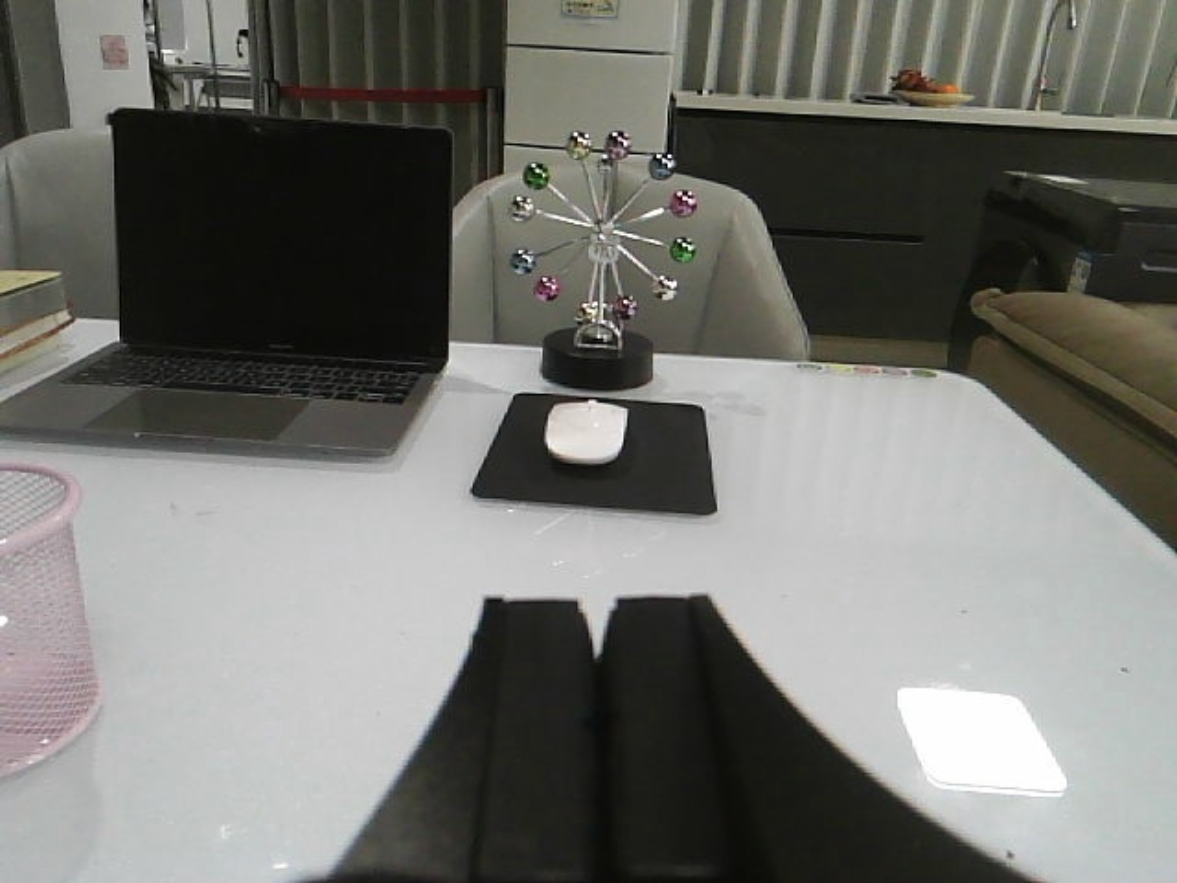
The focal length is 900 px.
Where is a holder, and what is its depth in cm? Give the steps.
Pixel: (37, 617)
Opposite edges: (49, 470), (49, 756)
Size in the image = 756 - 470 = 286 px
Physical size ≈ 11.6 cm
Depth = focal length * physical size / size in the image = 900 * 11.6 / 286 = 36.5 cm
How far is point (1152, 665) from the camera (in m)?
0.46
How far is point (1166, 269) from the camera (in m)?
1.70
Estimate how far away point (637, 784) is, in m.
0.09
